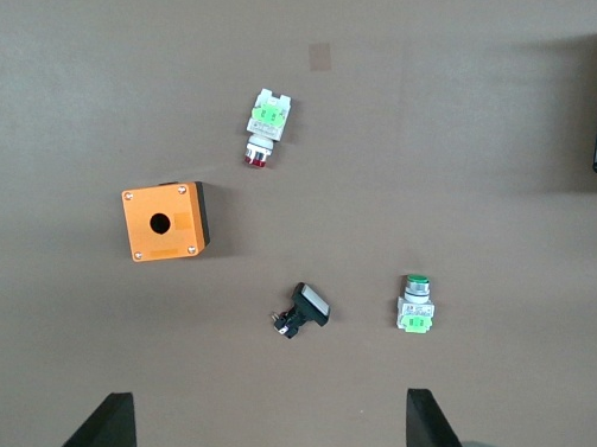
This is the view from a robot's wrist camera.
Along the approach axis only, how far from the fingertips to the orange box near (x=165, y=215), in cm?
Around 33.2 centimetres.

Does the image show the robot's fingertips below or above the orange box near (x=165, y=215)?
Below.

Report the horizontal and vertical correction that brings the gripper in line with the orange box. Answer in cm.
13.7 centimetres to the left, then 4.5 centimetres up.

